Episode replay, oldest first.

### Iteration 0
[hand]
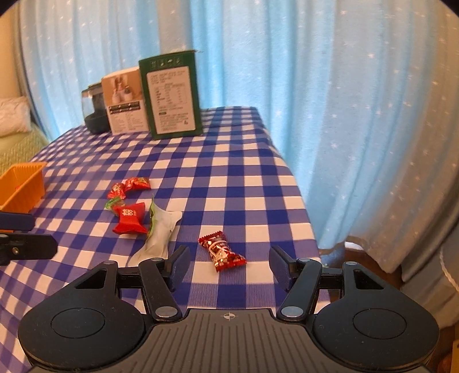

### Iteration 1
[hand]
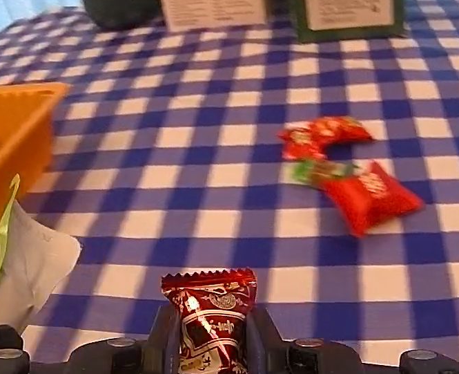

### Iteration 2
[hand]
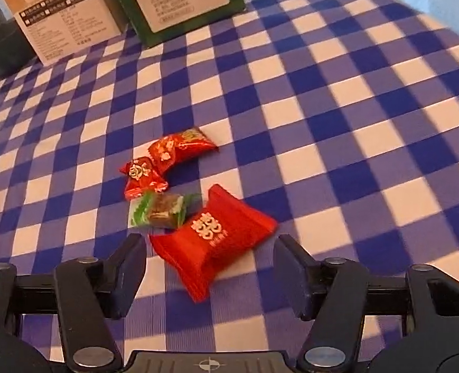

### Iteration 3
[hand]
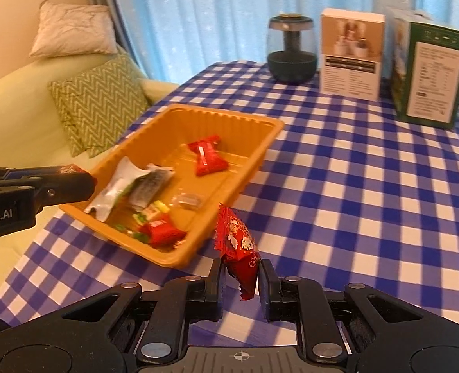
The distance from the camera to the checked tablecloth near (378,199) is 35.7 cm.
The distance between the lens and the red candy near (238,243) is 13.4 cm.
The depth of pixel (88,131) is 114.7 cm.
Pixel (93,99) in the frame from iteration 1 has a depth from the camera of 52.9 cm.
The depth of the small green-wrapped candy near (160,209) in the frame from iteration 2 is 25.2 cm.
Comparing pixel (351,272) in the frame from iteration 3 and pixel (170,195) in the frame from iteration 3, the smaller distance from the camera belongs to pixel (351,272) in the frame from iteration 3.
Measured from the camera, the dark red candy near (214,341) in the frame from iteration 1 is 13.4 cm away.
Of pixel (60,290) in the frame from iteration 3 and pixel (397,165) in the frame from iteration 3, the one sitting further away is pixel (397,165) in the frame from iteration 3.
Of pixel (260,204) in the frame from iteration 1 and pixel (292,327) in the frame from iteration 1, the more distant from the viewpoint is pixel (260,204) in the frame from iteration 1.
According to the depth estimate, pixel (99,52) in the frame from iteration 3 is 119.5 cm from the camera.
